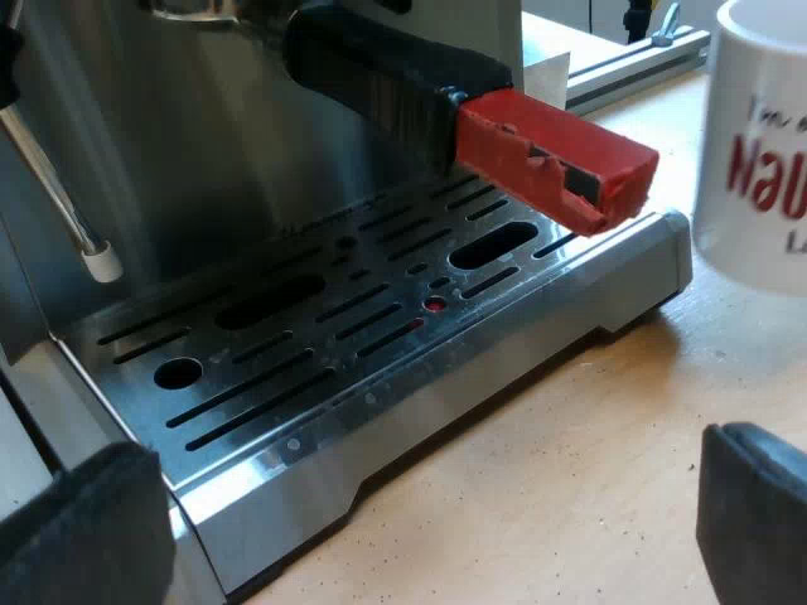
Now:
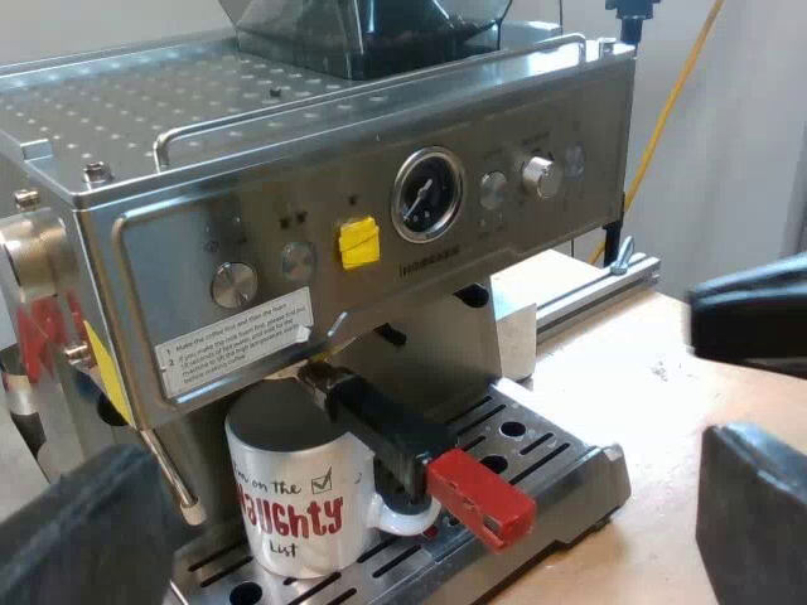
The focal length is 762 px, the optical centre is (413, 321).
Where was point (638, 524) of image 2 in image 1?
[699, 318]
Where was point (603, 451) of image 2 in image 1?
[664, 219]
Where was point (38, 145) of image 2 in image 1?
out of view
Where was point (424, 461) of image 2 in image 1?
[453, 98]
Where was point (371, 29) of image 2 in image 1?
out of view
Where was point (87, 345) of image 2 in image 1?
out of view
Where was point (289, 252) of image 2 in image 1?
out of view
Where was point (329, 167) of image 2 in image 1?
out of view
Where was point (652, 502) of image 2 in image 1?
[715, 293]
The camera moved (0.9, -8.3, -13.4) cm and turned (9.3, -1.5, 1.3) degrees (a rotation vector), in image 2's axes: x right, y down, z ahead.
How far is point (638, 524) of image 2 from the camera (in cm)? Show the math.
In image 1: (699, 318)
Lens distortion: small
With the camera's turn undone = (699, 318) rotated by (-9.3, 1.5, -1.3) degrees = (727, 436)
Disparity in x = 727 − 638 = 89 px
Pixels from centre = 727 − 413 = 314 px
Depth = (focal length × move right − pixels from centre × move ahead) / disparity = (762 × 0.9 − 314 × (-13.4)) / 89 = (685.8 − (-4207.6)) / 89 = 4893.4 / 89 = 55.0 cm
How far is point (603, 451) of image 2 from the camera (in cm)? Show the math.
In image 1: (664, 219)
Lens distortion: small
With the camera's turn undone = (664, 219) rotated by (-9.3, 1.5, -1.3) degrees = (683, 337)
Disparity in y = 337 − 451 = -114 px
Pixels from centre = 337 − 321 = 16 px
Depth = (focal length × move down − pixels from centre × move ahead) / disparity = (762 × (-8.3) − 16 × (-13.4)) / (-114) = (-6324.6 − (-214.4)) / (-114) = -6110.2 / (-114) = 53.6 cm
